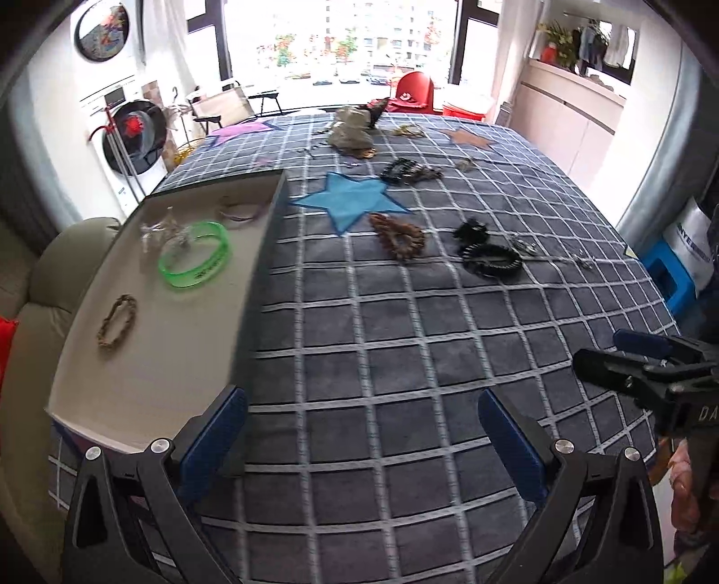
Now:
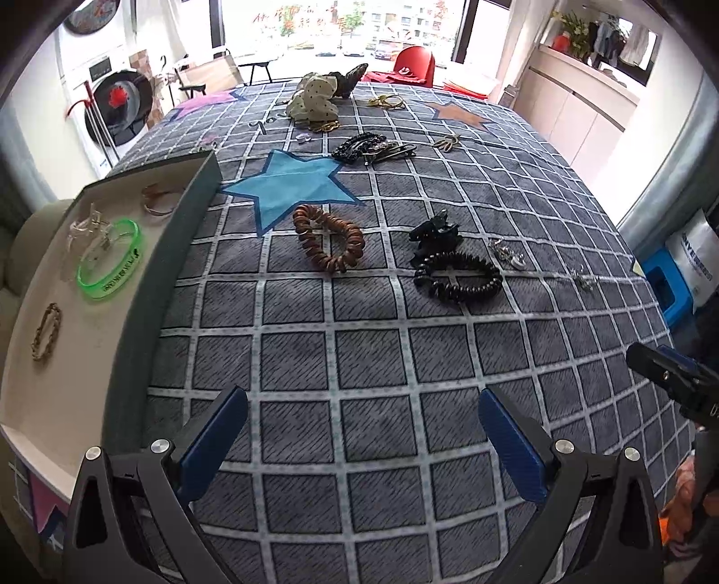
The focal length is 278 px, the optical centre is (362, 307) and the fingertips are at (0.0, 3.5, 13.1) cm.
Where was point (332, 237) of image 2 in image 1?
[398, 236]
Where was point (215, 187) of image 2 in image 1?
[286, 200]
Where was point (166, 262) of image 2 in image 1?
[266, 254]
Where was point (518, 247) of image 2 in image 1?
[530, 240]
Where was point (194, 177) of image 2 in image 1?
[277, 189]
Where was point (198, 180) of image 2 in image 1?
[280, 192]
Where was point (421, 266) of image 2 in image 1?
[465, 253]
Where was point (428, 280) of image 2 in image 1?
[472, 262]
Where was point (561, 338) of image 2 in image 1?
[571, 302]
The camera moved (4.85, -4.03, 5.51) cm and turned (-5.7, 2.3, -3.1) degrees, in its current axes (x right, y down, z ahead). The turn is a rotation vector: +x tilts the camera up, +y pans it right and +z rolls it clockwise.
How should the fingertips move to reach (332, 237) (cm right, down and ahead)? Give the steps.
Same point in image 1: (398, 236)
Lens distortion: small
With the camera's turn undone = (398, 236) rotated by (5.7, -2.3, 3.1) degrees = (392, 208)
Parallax in x = 392 - 332 = 60 px
Pixels from centre = 392 - 362 = 30 px
Depth = (focal length * move right - pixels from centre * move ahead) / parallax = (278 * 4.85 - 30 * 5.51) / 60 = (1348.3 - 165.3) / 60 = 1183 / 60 = 19.7 cm
Right of the camera = (x - centre x) * depth / focal length = (332 - 362) * 19.7 / 278 = -2.1 cm
Down from the camera = (y - centre y) * depth / focal length = (237 - 307) * 19.7 / 278 = -5.0 cm
Offset = (right, down, depth) - fingertips = (-2.1, -5.0, 19.7) - (0.0, 3.5, 13.1) = (-2.1, -8.5, 6.6) cm
If I closed now, would that point be between the fingertips? no
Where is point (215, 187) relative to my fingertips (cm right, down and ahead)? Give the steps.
Same point in image 1: (286, 200)
Lens distortion: too large to triangulate
Depth by eye ~ 21.3 cm
Right of the camera ~ -13.5 cm
Down from the camera ~ -11.1 cm
Offset = (right, down, depth) - fingertips = (-13.5, -11.1, 21.3) - (0.0, 3.5, 13.1) = (-13.5, -14.6, 8.2) cm
If I closed now, would that point be between the fingertips? no
